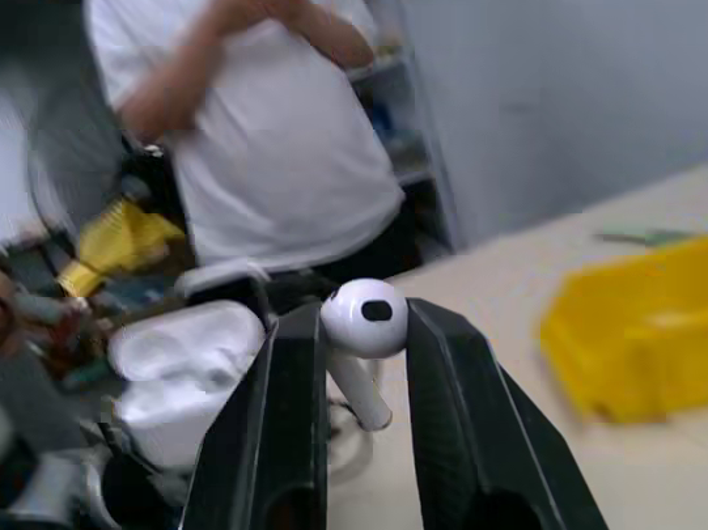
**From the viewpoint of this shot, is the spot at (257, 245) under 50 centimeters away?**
nope

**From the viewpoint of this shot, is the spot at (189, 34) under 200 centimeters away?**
yep

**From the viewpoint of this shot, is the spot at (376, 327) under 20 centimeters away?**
yep

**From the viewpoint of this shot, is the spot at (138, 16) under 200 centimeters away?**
yep

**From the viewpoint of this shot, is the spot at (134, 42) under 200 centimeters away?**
yep

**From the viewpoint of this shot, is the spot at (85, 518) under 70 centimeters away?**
yep

